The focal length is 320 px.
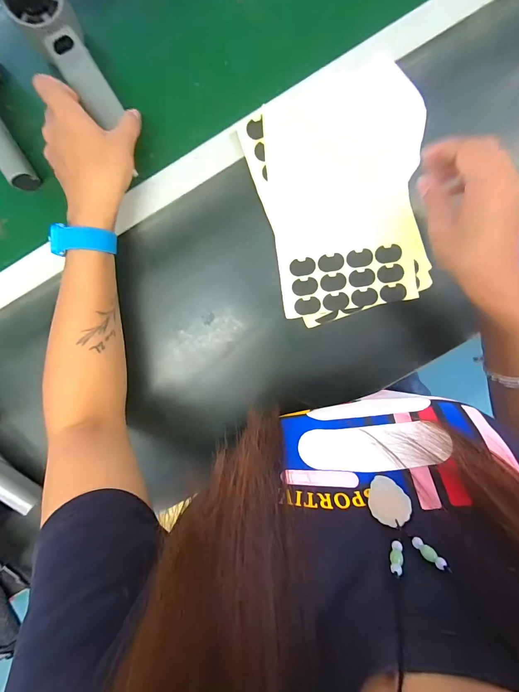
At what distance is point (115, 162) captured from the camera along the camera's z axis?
0.28 metres

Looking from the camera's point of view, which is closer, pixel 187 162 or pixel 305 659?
pixel 305 659

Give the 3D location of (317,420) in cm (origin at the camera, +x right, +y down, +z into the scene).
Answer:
(4.6, 5.9, 25.1)

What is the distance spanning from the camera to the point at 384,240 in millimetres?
353

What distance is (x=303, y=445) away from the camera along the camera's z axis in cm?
23.2

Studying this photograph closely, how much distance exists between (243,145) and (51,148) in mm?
178

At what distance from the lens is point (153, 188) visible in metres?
0.34

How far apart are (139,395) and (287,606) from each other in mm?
296

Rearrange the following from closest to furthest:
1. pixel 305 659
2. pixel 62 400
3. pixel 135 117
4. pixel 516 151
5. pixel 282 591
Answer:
pixel 305 659 → pixel 282 591 → pixel 62 400 → pixel 135 117 → pixel 516 151

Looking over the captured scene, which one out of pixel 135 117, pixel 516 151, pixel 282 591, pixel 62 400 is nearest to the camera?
pixel 282 591

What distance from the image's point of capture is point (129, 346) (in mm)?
386

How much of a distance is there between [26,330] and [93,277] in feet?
0.52

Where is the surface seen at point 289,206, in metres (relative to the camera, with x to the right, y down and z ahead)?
(0.033, -0.155, 0.349)

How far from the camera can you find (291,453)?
8.91 inches

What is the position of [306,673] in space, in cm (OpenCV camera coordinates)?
(1.9, 13.4, 12.9)

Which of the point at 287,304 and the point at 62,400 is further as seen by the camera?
the point at 287,304

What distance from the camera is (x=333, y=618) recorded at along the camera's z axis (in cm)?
14.6

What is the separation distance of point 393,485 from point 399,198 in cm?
29.7

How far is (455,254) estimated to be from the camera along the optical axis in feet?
0.88

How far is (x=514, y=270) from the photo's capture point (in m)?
0.25

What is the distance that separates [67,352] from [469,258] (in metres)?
0.35

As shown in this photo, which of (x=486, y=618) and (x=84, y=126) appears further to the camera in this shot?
(x=84, y=126)

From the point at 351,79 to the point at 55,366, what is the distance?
405 millimetres
